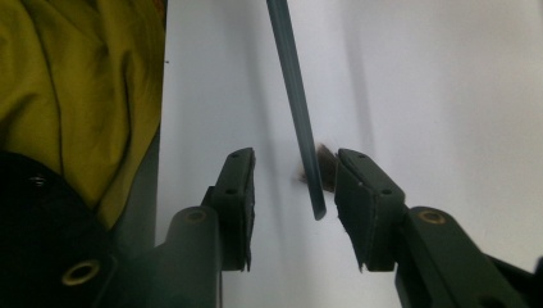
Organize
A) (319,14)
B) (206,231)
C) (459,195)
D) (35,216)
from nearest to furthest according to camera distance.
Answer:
(206,231)
(459,195)
(319,14)
(35,216)

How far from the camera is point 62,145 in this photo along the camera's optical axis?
22.8 centimetres

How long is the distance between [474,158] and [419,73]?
0.06m

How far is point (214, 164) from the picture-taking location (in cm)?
18.2

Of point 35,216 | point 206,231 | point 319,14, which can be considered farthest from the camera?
point 35,216

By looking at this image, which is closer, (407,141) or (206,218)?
(206,218)

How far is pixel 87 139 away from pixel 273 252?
185 mm

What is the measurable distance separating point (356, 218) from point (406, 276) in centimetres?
2.1

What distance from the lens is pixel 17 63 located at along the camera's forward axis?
0.743ft

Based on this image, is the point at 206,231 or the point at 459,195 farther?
the point at 459,195

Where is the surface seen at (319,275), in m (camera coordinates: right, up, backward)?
(0.029, -0.073, -0.166)

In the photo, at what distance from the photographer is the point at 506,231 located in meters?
0.16

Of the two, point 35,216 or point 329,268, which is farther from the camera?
point 35,216

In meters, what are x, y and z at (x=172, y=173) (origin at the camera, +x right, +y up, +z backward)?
(-0.065, -0.014, -0.184)

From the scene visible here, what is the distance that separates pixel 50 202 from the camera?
0.722 ft

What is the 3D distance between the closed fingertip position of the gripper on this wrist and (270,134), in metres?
0.07

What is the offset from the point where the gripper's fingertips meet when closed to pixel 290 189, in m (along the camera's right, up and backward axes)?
(0.003, -0.016, -0.063)

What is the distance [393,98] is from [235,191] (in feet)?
0.46

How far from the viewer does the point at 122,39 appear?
0.26 m

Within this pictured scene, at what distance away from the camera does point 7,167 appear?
0.20 meters

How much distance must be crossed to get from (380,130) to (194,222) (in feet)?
0.46

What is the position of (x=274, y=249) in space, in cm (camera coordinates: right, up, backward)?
(0.2, -5.9, -17.1)

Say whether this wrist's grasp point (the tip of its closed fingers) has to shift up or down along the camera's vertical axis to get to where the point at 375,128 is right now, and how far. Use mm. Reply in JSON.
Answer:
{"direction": "up", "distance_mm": 22}

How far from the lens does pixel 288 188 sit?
0.576 ft

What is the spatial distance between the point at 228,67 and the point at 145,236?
17.0 centimetres

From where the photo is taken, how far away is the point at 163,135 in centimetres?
18.8

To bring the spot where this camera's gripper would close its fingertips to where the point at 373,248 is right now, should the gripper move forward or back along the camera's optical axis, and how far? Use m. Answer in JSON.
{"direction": "back", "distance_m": 0.036}
